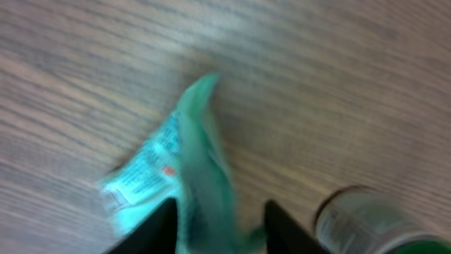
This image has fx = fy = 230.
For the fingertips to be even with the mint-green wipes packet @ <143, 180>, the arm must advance 5.1 centimeters.
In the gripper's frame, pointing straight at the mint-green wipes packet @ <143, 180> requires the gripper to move down.
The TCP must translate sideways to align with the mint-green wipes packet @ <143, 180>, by 5.3 centimeters left.
